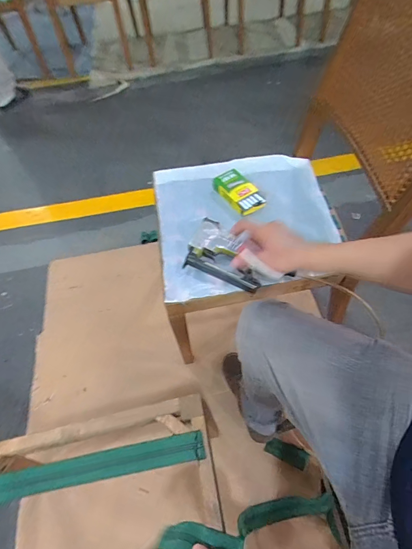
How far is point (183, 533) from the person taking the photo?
50.2cm

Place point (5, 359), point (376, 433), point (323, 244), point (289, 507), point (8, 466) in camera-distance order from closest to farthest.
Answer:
point (376, 433)
point (323, 244)
point (8, 466)
point (289, 507)
point (5, 359)

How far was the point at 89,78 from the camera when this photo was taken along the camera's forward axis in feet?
6.841

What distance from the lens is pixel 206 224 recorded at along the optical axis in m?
0.787

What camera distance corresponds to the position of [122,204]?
1531 mm

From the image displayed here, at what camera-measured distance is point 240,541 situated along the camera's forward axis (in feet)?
1.596

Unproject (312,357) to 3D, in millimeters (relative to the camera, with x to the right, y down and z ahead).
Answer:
(167, 130, 505)

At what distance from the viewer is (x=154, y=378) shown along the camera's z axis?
3.453 ft

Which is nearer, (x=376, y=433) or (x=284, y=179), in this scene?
(x=376, y=433)

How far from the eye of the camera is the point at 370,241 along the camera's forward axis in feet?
1.640

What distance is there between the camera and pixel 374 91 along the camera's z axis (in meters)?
0.591

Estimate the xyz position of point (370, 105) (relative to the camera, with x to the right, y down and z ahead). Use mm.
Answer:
(310, -320, 607)

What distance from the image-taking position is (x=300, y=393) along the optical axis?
50.6 cm

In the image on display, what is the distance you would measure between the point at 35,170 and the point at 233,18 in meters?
1.820

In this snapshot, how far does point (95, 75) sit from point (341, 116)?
1.860 m

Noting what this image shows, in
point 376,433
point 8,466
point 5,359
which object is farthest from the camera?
point 5,359

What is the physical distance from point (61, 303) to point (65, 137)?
101.2 centimetres

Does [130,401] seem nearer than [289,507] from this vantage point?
No

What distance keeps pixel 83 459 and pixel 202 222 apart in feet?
1.812

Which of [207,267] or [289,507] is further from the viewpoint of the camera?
[289,507]

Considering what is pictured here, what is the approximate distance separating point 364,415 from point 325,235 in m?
0.462

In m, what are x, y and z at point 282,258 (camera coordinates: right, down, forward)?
(0.133, -0.027, 0.556)

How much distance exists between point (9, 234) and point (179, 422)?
1339mm
